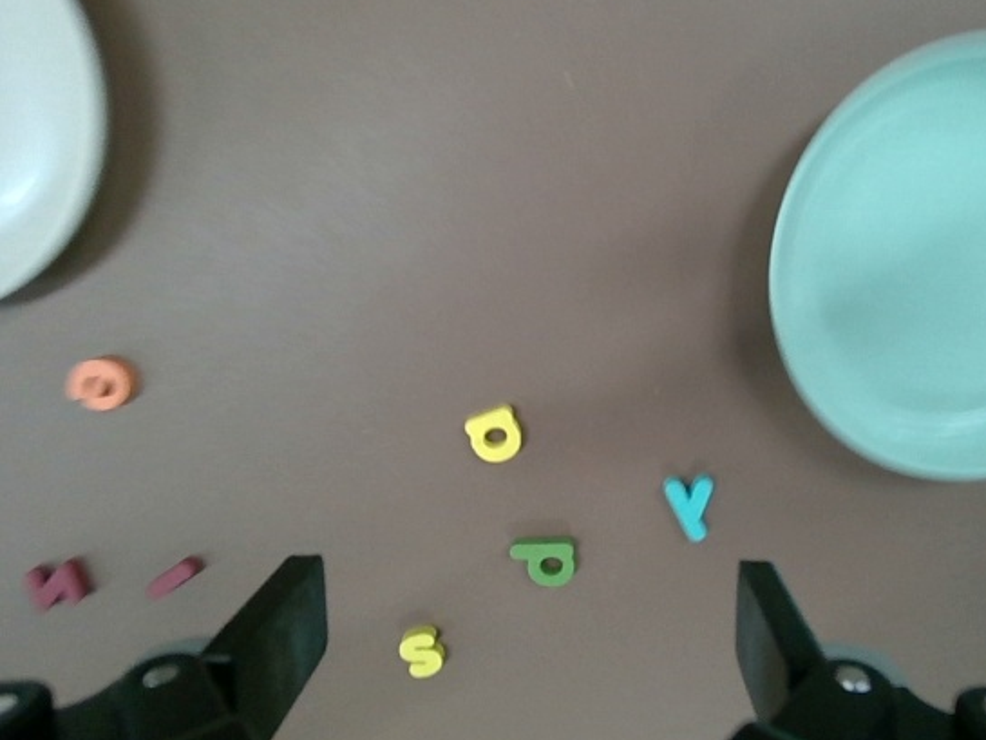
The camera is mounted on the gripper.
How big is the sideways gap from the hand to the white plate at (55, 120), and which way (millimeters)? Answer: With respect to the gripper tips, the lateral displacement of the white plate at (55, 120) is 226mm to the left.
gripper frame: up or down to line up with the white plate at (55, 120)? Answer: For pointing at the white plate at (55, 120), the required vertical shift in the tool frame is up.
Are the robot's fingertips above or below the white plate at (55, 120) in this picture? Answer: The robot's fingertips appear below the white plate at (55, 120) in the picture.
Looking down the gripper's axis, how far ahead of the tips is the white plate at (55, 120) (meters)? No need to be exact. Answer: The along-axis distance from the fingertips to the white plate at (55, 120) works out to 0.17m.
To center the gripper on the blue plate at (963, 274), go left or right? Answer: To line up with the blue plate at (963, 274), the gripper must shift right.
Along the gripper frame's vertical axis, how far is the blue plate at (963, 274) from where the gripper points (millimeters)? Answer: The gripper's vertical error to the blue plate at (963, 274), expressed in its own frame, is 62mm up.
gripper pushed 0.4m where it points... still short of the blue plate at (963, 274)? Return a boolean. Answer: False
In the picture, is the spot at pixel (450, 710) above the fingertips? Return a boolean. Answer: False.
